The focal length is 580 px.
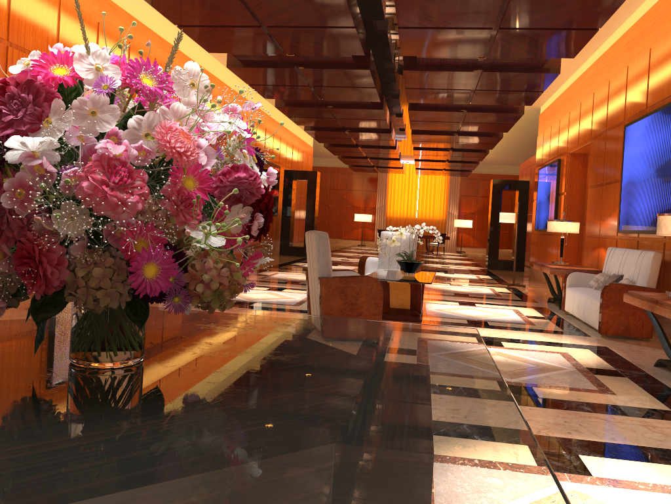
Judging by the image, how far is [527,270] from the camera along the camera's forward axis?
55.3ft

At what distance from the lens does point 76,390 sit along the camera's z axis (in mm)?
970

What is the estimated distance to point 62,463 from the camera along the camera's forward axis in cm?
69

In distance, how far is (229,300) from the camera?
3.51ft

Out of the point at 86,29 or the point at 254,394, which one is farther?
the point at 86,29

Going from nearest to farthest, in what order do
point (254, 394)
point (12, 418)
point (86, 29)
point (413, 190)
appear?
point (12, 418)
point (254, 394)
point (86, 29)
point (413, 190)

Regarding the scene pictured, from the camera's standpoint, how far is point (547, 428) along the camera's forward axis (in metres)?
3.15

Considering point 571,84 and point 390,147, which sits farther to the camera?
point 390,147

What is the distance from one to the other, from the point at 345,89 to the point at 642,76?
443 centimetres

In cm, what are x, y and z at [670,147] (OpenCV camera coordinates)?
(364, -88, 632)

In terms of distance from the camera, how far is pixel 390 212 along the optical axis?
27.9m

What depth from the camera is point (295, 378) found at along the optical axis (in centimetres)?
112

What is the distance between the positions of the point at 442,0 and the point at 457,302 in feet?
14.2

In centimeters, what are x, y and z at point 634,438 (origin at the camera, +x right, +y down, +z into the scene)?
(159, 111, 309)

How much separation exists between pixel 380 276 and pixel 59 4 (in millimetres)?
4794

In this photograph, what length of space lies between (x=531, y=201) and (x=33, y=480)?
741 inches

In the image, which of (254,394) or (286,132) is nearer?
(254,394)

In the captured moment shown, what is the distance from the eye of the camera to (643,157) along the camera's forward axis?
279 inches

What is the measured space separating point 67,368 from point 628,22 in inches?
357

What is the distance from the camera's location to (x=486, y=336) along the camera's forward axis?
5.79 metres

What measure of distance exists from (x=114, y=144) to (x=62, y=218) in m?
0.14

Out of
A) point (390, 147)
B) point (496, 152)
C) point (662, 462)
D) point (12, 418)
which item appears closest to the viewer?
point (12, 418)

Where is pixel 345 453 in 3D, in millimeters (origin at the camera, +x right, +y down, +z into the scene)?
(13, 298, 771)
